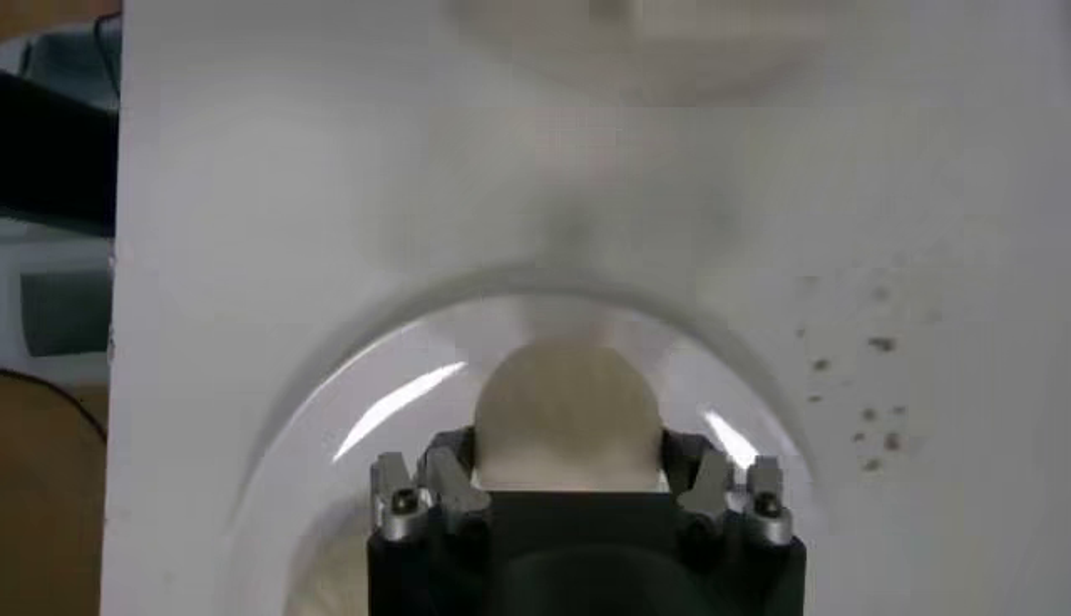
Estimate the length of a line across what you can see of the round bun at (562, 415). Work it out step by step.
Actual span ≈ 7.7 cm
Edge pixels: (474, 415), (660, 415)
Apparent span = 660 - 474 = 186 px
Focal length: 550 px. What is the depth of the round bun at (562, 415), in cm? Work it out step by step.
Depth = focal length * actual span / apparent span = 550 * 7.7 / 186 = 22.8 cm
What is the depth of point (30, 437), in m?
1.00
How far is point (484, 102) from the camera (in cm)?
33.0
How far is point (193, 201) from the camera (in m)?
0.32
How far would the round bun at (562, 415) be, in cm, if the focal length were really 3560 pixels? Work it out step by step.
Depth = focal length * actual span / apparent span = 3560 * 7.7 / 186 = 147.4 cm
